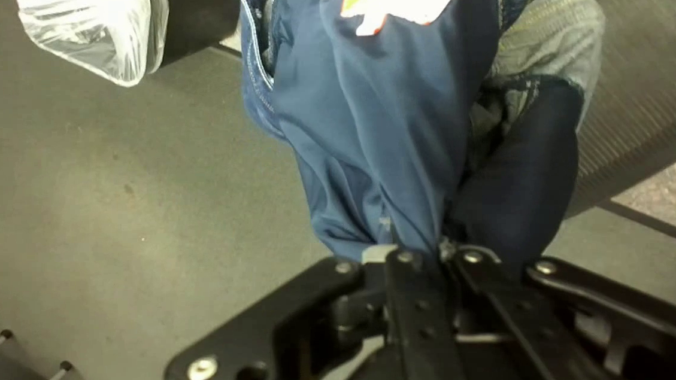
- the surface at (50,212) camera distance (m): 2.15
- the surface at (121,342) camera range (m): 2.45
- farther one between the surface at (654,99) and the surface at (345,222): surface at (654,99)
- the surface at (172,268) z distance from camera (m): 2.06
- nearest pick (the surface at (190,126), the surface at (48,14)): surface at (48,14)
